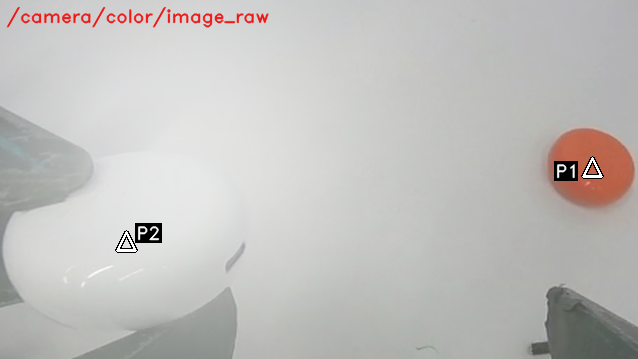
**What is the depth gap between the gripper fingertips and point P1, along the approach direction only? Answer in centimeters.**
13.9 cm

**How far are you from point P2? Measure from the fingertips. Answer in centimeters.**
6.9 cm

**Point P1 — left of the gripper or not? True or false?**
false

